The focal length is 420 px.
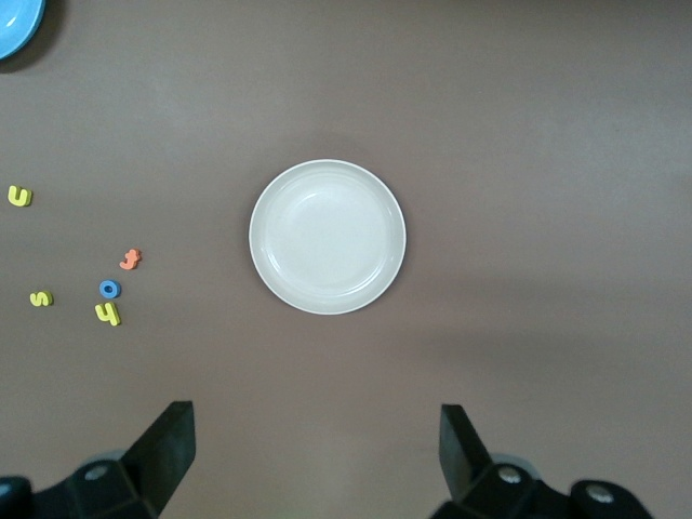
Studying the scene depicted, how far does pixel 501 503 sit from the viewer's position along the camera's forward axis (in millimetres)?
95

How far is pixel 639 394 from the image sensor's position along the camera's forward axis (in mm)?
591

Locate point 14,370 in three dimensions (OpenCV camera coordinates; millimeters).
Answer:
(-490, 160, 607)

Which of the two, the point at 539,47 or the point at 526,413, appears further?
the point at 526,413

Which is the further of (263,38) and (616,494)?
(263,38)

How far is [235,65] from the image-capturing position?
52.3 centimetres

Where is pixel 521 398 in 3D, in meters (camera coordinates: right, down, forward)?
(0.248, 0.197, 0.596)

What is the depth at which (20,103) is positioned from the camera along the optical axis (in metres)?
0.538

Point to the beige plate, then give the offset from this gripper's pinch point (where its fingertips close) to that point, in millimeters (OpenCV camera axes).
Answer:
(328, 237), offset (-16, -91, 390)

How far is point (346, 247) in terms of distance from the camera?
0.556 metres

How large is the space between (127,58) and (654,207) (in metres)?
0.706

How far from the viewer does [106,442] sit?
2.054 ft

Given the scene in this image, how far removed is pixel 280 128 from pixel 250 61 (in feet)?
0.293

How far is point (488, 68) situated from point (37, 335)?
71.6 cm

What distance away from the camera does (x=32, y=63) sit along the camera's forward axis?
1.735ft

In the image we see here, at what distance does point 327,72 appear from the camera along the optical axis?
52.2cm

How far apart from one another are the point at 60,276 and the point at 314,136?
0.404 metres

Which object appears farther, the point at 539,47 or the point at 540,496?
the point at 539,47
